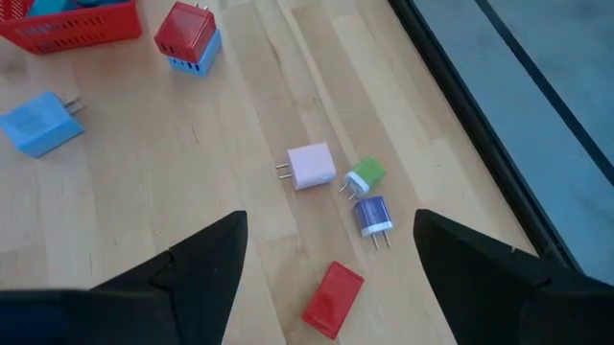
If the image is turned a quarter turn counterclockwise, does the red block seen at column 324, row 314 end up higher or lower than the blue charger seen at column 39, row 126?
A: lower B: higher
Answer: B
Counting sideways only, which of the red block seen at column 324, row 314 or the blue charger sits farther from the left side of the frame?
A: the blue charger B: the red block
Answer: B
